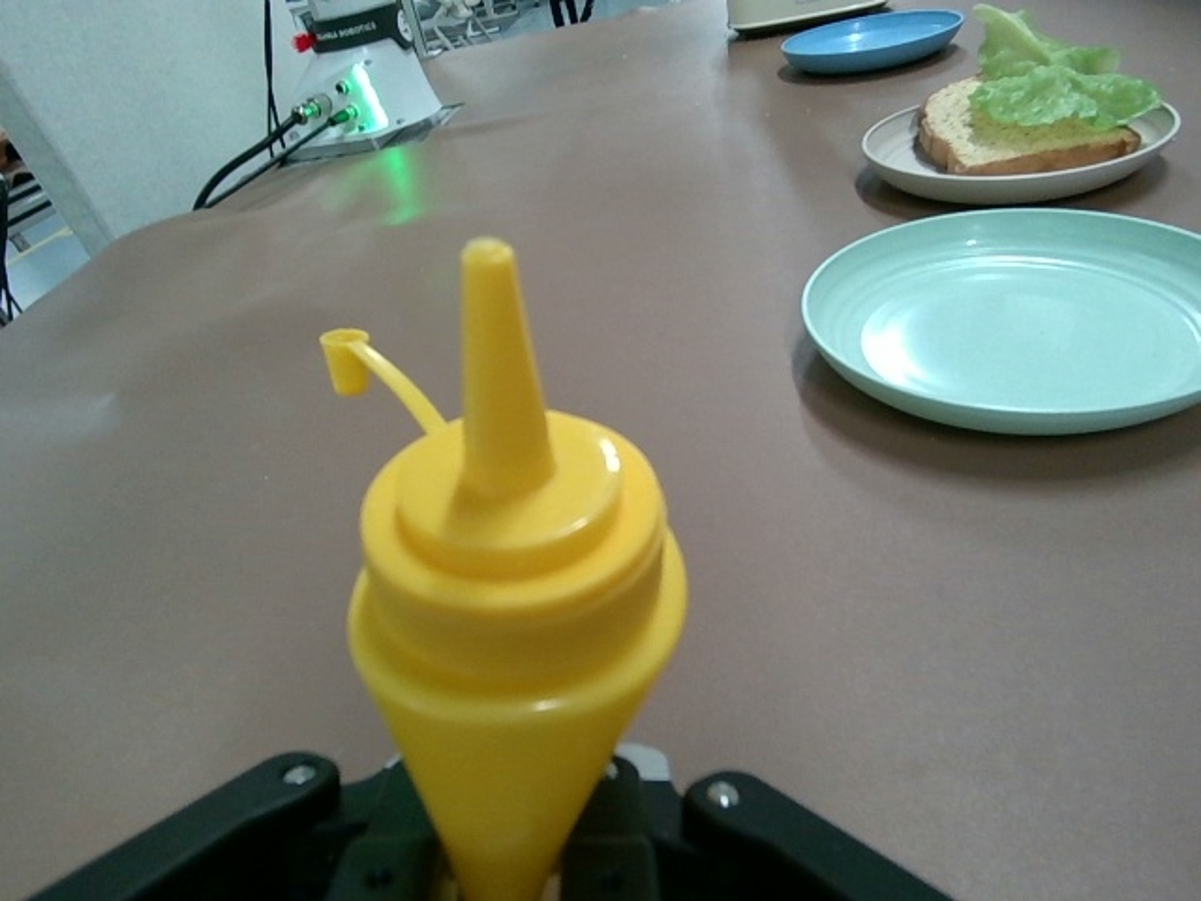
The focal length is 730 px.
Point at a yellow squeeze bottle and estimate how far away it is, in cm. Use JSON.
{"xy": [522, 590], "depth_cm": 8.5}
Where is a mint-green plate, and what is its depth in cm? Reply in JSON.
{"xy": [989, 320], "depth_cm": 36.5}
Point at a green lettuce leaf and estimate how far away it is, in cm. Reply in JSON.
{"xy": [1044, 79], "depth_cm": 50.2}
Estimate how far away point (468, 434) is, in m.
0.089
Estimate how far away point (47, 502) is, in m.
0.418
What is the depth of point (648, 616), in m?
0.094
